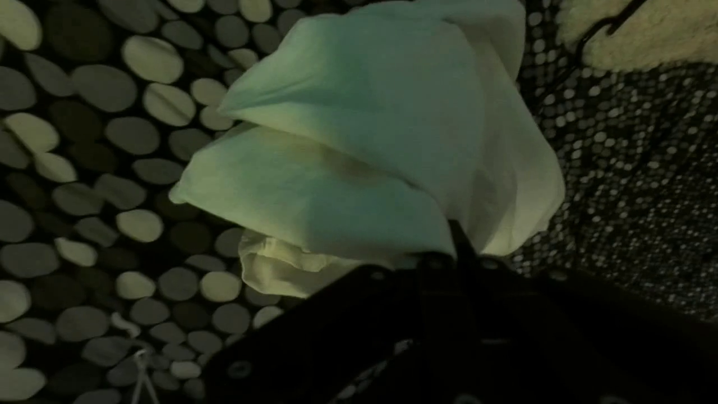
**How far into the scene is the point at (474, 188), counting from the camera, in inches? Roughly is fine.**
Approx. 7 inches.

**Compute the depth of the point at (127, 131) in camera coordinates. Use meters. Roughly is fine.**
Approx. 0.40 meters.

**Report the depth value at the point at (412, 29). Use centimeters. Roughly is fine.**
Approx. 16 centimeters.

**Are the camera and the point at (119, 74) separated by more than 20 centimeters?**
Yes.

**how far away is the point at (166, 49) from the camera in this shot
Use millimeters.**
Approx. 370 millimeters.

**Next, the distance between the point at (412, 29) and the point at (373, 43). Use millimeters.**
Approx. 16 millimeters.

